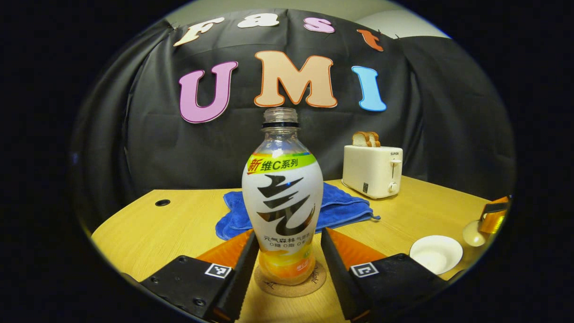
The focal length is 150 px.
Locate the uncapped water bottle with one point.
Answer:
(282, 200)

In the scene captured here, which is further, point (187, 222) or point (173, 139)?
point (173, 139)

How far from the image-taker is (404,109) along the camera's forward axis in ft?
2.277

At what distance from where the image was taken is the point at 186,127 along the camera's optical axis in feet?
1.641

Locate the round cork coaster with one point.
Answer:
(290, 290)

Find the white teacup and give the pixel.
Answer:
[436,253]

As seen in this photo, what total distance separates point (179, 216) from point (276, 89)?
58.3 cm

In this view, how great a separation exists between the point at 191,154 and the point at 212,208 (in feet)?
1.035

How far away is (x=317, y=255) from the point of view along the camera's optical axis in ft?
0.586

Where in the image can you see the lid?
(474, 233)

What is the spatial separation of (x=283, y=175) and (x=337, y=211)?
246 millimetres

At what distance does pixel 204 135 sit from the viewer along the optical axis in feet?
1.719

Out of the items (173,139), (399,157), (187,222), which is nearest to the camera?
(187,222)

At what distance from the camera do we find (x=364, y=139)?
430 millimetres

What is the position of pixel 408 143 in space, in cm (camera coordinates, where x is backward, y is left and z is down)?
(-71.7, -76.1, -13.6)

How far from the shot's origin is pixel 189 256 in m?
0.153

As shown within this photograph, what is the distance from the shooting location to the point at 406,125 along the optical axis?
71.0 centimetres

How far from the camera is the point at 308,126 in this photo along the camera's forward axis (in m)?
0.591

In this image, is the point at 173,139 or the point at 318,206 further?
the point at 173,139

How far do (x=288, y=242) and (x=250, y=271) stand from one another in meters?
0.043

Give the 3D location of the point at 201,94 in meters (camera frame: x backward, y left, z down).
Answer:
(-0.496, 0.353, -0.315)
